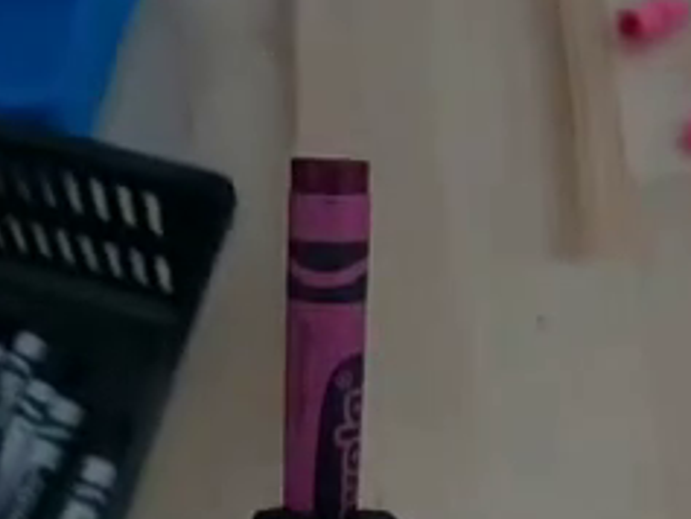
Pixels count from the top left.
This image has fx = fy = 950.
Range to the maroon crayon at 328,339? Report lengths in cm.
10.1 cm
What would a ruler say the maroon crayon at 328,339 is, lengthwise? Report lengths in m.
0.038 m
